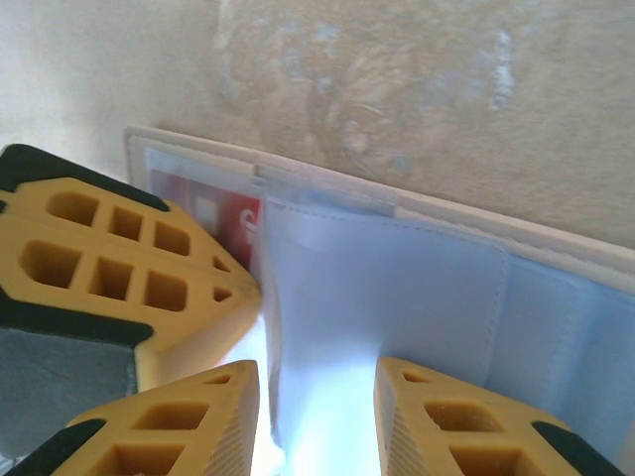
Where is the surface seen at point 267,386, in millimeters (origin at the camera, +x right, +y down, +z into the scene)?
(-15, 46, 120)

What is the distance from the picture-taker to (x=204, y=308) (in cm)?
9.4

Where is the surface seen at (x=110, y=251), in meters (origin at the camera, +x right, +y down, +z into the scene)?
(-0.047, 0.004, 0.089)

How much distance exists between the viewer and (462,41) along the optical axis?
0.07 metres

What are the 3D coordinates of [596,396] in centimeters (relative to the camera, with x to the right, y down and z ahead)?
(5.0, 2.8, 6.8)

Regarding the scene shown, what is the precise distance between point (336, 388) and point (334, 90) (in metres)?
0.07

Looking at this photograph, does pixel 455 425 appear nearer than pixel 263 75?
Yes

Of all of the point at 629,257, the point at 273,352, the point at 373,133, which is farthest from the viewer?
the point at 273,352

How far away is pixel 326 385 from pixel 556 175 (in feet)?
0.24

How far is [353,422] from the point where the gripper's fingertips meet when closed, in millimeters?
20

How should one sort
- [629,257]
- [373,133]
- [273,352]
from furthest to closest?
[273,352] → [373,133] → [629,257]

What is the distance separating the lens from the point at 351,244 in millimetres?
89

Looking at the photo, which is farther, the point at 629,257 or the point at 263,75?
the point at 263,75

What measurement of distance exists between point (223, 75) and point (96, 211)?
0.05m

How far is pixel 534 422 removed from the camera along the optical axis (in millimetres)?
63

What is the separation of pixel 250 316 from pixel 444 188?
62 millimetres

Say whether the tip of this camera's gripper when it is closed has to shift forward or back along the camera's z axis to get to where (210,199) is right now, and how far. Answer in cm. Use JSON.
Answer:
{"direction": "forward", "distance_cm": 3.2}

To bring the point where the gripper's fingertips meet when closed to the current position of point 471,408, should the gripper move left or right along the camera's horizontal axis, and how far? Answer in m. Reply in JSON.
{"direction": "right", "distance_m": 0.028}

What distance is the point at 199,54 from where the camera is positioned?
10.9cm

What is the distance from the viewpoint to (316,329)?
0.10m

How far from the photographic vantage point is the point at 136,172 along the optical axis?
0.15 meters

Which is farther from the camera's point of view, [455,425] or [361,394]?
[361,394]

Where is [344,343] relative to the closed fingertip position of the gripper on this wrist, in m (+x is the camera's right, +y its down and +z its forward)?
(0.007, -0.007, 0.003)

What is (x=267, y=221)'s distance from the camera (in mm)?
104

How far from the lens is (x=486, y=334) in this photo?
3.05 inches

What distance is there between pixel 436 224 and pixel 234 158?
0.202 feet
